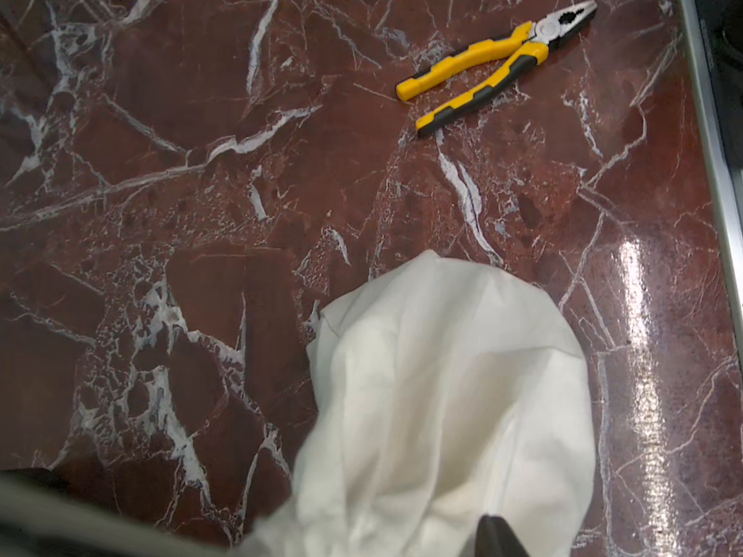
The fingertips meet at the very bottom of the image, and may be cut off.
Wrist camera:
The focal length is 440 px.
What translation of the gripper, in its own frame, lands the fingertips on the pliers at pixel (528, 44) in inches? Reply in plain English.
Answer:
Estimate: 4 inches to the right, 4 inches up and 14 inches forward.
